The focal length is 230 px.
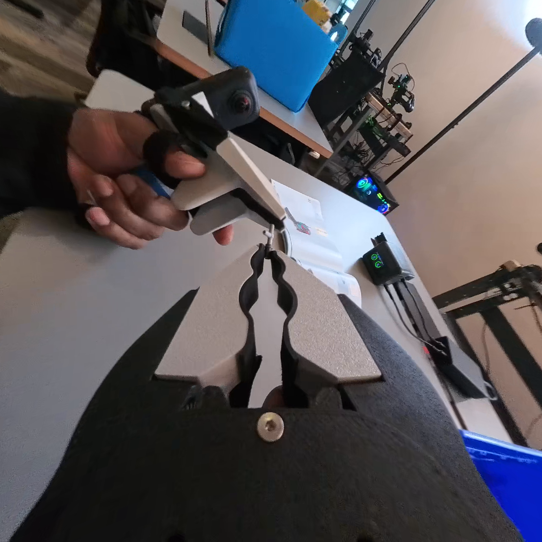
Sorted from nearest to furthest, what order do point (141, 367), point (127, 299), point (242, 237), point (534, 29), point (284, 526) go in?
point (284, 526) → point (141, 367) → point (127, 299) → point (242, 237) → point (534, 29)

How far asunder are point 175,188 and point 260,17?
1.00 m

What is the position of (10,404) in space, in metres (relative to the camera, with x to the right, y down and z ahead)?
(-0.153, 0.078, 0.133)

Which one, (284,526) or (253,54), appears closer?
(284,526)

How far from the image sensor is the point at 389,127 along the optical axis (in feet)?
7.79

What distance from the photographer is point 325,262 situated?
387 millimetres

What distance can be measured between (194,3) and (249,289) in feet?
5.45

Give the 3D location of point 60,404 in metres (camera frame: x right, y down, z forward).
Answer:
(-0.134, 0.085, 0.144)

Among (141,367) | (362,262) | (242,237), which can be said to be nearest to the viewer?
(141,367)

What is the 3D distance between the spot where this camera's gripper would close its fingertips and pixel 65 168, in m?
0.17

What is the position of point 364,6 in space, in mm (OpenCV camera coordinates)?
(1629, -4597, 3946)

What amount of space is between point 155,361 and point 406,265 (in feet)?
1.62

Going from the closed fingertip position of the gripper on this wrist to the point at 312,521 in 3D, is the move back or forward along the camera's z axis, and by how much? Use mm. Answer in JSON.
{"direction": "back", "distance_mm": 114}

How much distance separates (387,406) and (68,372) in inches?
7.68

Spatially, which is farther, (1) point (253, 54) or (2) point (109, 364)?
(1) point (253, 54)

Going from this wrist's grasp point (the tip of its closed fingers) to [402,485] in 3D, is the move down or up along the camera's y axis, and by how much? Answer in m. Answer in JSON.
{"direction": "down", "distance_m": 0.055}

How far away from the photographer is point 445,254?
2375mm

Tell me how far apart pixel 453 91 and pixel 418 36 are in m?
1.17

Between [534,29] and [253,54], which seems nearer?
[253,54]

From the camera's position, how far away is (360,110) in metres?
2.35

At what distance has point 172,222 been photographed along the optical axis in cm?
19.0

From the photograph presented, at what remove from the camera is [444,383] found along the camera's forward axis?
1.367ft

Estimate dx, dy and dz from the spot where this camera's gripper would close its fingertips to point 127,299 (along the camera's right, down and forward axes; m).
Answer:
(-0.123, 0.040, 0.044)

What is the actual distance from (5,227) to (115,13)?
3.923 feet

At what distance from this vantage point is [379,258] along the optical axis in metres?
0.46

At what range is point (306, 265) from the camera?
0.32 m

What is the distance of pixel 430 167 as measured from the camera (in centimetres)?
264.3
